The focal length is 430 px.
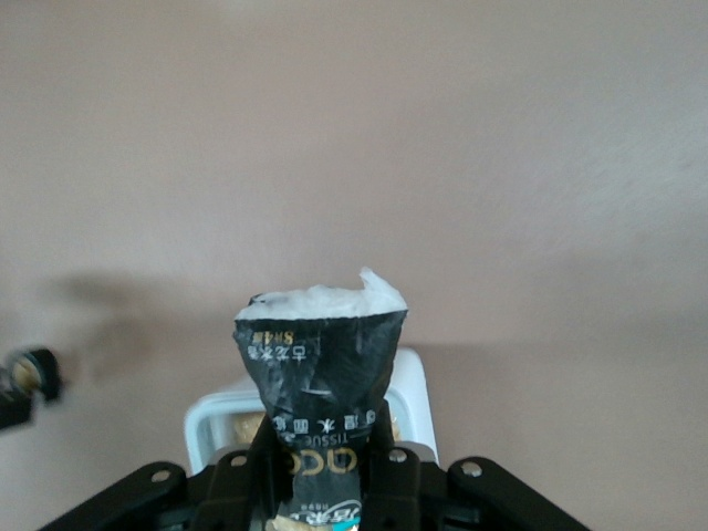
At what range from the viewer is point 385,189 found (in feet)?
1.181

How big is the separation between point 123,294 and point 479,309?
1.138 ft

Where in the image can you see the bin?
(415, 388)

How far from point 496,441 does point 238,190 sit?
1.024 ft

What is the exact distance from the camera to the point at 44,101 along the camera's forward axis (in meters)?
0.443

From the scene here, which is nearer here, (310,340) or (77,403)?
(310,340)

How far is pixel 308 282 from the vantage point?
0.381m

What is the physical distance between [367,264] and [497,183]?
124mm

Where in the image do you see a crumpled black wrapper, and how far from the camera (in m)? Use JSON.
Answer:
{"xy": [319, 360], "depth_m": 0.109}

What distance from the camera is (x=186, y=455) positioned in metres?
0.424

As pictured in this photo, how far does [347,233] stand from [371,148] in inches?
2.93

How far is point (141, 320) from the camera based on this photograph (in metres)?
0.428

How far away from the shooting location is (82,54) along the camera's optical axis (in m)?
0.428

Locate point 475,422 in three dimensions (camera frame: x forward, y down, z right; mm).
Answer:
(353, 128, 98)

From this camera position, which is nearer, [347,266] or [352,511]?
[352,511]

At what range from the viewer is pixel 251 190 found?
0.390 meters

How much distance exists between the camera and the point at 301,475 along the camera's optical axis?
11.9 centimetres

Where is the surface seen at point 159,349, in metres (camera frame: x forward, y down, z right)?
(0.424, 0.082, -0.196)

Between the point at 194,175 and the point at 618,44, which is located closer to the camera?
the point at 618,44
